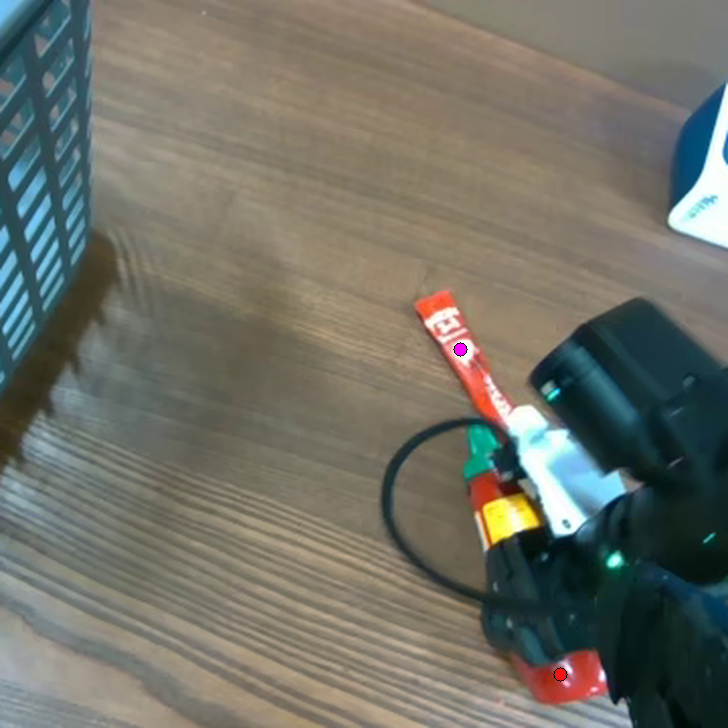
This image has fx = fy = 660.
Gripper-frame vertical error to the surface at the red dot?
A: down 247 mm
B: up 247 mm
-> A: down 247 mm
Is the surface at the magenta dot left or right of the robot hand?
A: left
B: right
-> B: right
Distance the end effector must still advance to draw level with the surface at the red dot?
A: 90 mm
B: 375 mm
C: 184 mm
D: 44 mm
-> C: 184 mm
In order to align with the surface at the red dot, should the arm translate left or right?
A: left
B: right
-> B: right
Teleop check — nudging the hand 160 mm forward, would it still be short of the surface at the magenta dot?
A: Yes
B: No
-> A: Yes
